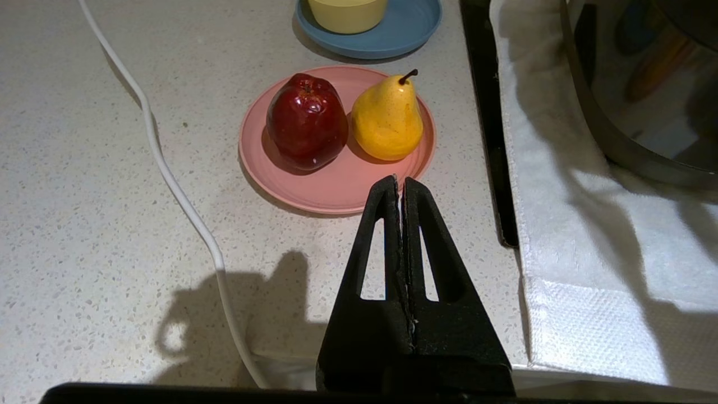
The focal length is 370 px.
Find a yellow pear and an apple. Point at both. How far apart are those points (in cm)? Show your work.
Yellow pear: pixel (387, 125), depth ≈ 33.7 cm
Apple: pixel (307, 125), depth ≈ 31.6 cm
Gap in the image plane ≈ 7.1 cm
Depth gap = 33.7 − 31.6 = 2.1 cm
Total distance = √(gap in the image plane² + depth gap²) = √(7.1² + 2.1²) = 7.4 cm
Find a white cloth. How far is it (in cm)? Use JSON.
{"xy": [619, 233], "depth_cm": 33.2}
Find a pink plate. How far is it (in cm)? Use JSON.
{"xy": [327, 191], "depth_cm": 35.8}
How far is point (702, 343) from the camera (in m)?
0.292
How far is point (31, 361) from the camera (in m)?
0.281
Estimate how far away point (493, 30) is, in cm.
47.6
